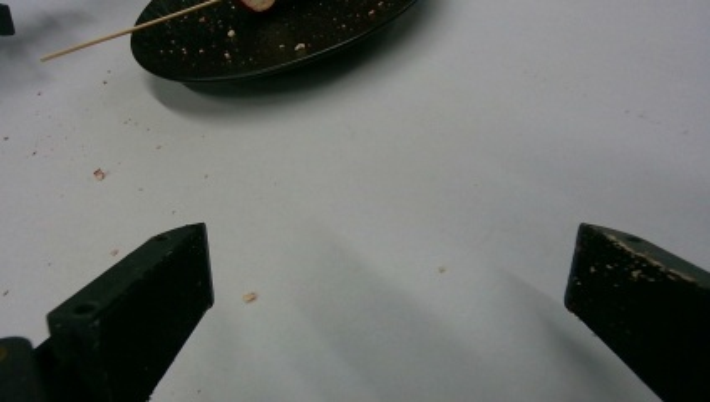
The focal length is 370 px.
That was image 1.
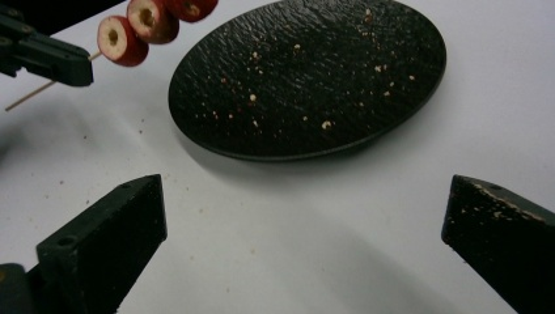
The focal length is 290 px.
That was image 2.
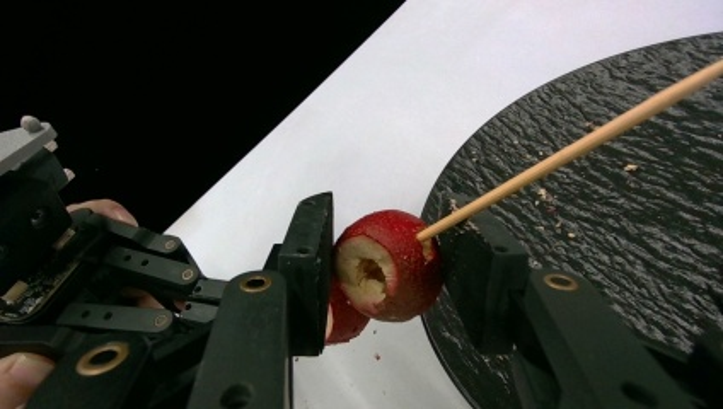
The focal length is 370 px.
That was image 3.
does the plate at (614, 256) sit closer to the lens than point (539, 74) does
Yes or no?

yes

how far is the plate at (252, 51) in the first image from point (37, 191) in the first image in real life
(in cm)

around 13.9cm

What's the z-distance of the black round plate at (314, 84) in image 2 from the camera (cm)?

around 21.1cm

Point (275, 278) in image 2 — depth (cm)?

around 14.1cm

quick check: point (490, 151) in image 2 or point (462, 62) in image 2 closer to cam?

point (490, 151) in image 2

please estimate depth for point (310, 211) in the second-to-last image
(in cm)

around 16.0cm

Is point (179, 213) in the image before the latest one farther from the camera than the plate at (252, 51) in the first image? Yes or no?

no

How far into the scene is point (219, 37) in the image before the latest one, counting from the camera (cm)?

around 26.4cm

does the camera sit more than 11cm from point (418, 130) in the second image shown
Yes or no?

yes

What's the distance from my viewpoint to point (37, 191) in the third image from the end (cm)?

around 19.5cm

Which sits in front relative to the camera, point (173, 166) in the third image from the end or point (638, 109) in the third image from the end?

point (638, 109) in the third image from the end

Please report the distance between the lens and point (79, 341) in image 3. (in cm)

around 14.6cm

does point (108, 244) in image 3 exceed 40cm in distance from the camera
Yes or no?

no

